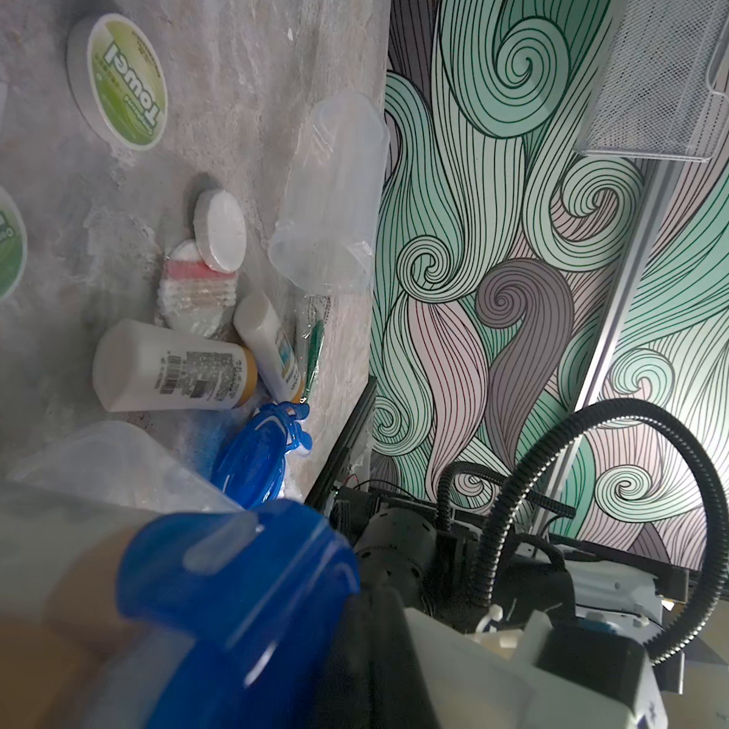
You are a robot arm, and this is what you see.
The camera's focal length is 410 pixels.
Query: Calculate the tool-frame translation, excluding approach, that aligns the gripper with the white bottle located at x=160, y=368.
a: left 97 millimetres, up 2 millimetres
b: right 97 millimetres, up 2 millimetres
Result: a
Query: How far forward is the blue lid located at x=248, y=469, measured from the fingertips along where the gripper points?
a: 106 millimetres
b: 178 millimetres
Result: b
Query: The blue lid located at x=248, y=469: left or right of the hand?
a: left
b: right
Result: a
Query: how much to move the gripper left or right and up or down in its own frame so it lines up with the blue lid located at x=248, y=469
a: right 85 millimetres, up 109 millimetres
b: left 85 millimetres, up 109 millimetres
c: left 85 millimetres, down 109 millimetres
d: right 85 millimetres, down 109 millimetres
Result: c
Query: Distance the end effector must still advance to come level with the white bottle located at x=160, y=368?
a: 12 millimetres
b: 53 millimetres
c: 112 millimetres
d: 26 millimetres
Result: c
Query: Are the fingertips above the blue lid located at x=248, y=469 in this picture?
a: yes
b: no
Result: b
